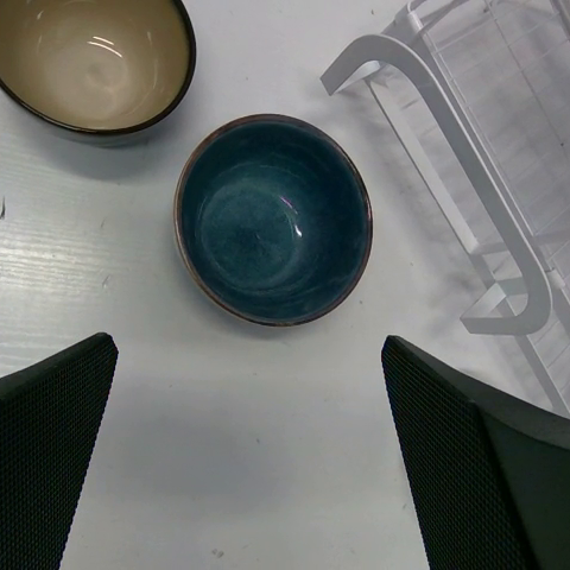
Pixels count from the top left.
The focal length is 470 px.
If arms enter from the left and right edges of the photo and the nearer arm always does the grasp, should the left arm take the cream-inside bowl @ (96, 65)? yes
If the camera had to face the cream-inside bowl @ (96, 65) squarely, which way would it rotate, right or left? left
